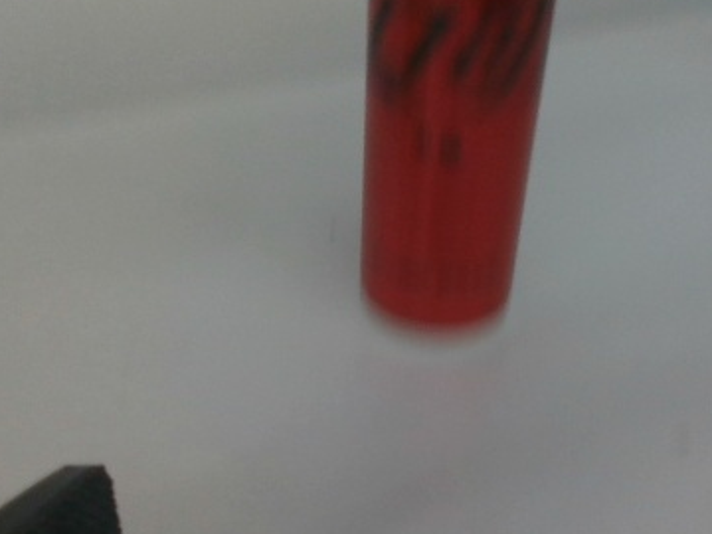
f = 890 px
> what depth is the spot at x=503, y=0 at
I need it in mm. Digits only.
242
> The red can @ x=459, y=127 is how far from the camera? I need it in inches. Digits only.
10.4
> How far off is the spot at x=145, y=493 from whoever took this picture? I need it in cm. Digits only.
27.3
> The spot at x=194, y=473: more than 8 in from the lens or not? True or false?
true
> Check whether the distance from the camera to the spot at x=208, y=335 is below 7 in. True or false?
false
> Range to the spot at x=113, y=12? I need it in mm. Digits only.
496
